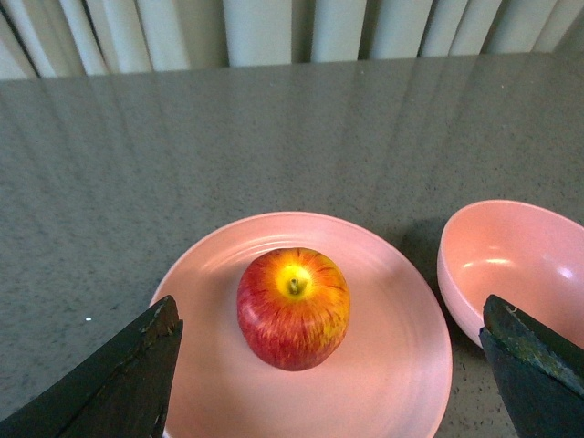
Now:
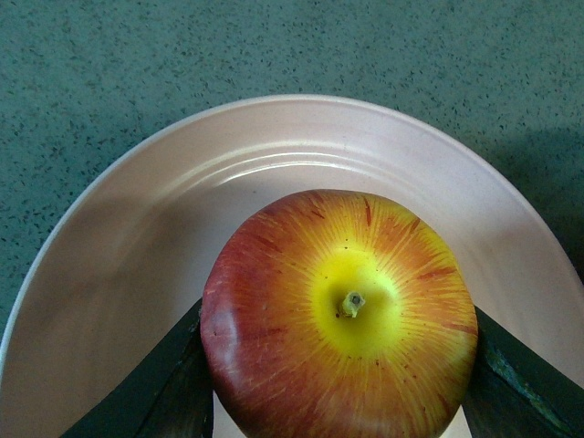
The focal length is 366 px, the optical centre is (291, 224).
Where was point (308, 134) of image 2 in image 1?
[284, 231]
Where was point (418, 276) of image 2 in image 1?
[317, 271]
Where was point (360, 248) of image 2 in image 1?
[296, 264]
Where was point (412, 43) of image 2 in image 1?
[343, 180]
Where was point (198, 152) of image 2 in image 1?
[228, 244]
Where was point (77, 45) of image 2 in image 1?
[158, 199]
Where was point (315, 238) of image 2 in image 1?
[277, 262]
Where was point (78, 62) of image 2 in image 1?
[159, 207]
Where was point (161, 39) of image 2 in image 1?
[202, 192]
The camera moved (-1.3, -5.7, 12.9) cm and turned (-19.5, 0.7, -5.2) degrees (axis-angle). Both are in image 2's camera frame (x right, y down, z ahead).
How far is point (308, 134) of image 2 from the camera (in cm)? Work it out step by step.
Same point in image 1: (284, 231)
Lens distortion: small
Without the rotation = (284, 231) rotated by (19.5, -0.7, 5.2) degrees = (284, 101)
Parallax in y = 101 - 134 = -33 px
Pixels from centre = 101 - 224 = -123 px
Depth = (focal length * move down - pixels from centre * move ahead) / parallax = (366 * (-5.7) - (-123) * 12.9) / (-33) = (-2086.2 - (-1586.7)) / (-33) = -499.5 / (-33) = 15.1 cm
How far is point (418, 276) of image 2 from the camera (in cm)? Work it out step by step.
Same point in image 1: (317, 271)
Lens distortion: small
Without the rotation = (317, 271) rotated by (19.5, -0.7, 5.2) degrees = (314, 147)
Parallax in y = 147 - 276 = -129 px
Pixels from centre = 147 - 224 = -77 px
Depth = (focal length * move down - pixels from centre * move ahead) / parallax = (366 * (-5.7) - (-77) * 12.9) / (-129) = (-2086.2 - (-993.3)) / (-129) = -1092.9 / (-129) = 8.5 cm
